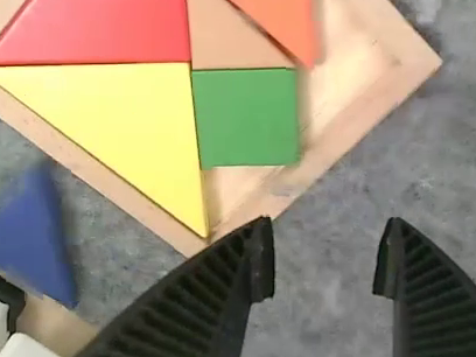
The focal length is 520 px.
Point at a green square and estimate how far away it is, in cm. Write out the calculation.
Position in the image: (244, 117)
Endpoints: (196, 120), (297, 115)
Size in pixels = sqrt((297 - 196)**2 + (120 - 115)**2) = 101 px
Actual size ~ 3.5 cm
Distance from the camera = focal length * actual size / size in pixels = 520 * 3.5 / 101 = 18.0 cm
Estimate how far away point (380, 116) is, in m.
0.191
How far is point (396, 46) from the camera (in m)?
0.181
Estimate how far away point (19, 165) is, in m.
0.199
